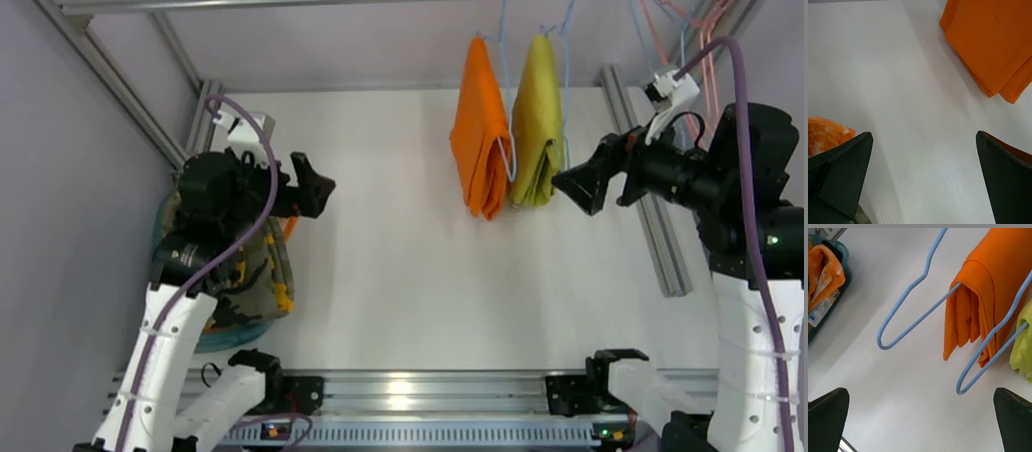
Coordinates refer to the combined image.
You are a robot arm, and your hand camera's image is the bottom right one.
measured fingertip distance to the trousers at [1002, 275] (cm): 22.6
